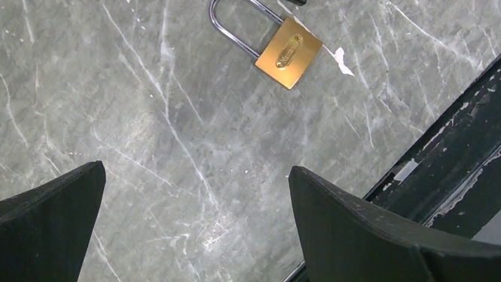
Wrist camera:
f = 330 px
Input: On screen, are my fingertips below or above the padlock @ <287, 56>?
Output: below
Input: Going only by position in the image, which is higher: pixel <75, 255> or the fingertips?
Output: the fingertips
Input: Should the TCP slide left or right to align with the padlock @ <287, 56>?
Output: right
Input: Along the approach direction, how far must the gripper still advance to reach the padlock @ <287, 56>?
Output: 18 centimetres
